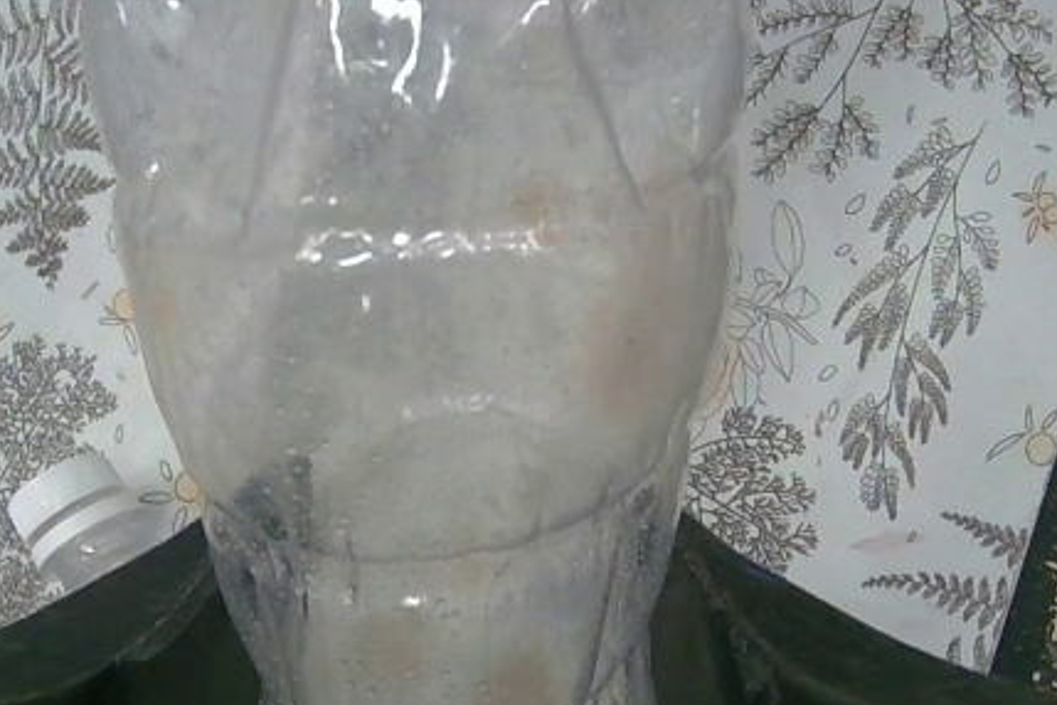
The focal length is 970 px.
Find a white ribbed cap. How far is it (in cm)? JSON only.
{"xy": [77, 494], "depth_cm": 25.5}
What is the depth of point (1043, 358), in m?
0.256
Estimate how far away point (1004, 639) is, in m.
0.254
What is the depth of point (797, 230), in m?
0.269
